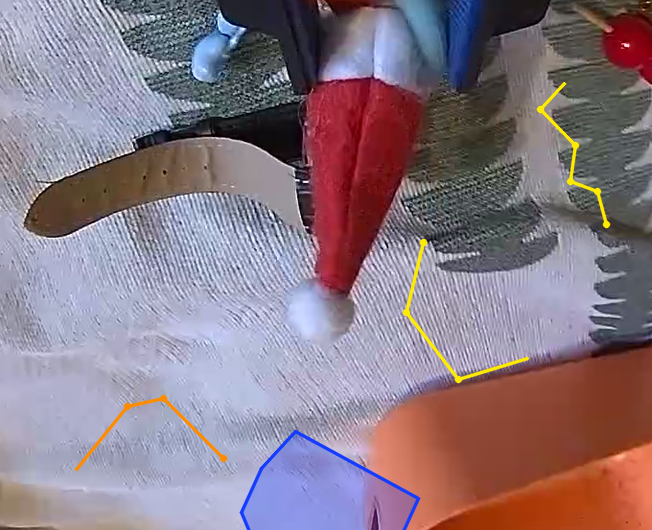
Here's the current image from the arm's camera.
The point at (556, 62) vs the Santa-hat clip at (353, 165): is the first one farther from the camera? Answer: yes
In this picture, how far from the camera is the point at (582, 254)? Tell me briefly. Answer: It's 216 mm away.
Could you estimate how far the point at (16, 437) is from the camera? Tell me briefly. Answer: 251 mm from the camera.
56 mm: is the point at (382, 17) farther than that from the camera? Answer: yes
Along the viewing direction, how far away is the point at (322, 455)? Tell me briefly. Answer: 279 mm from the camera.
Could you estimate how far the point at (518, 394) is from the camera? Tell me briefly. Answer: Close to 251 mm.
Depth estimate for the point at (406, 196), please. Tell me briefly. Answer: Around 199 mm.
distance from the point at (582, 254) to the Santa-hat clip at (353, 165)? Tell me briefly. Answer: Around 141 mm.
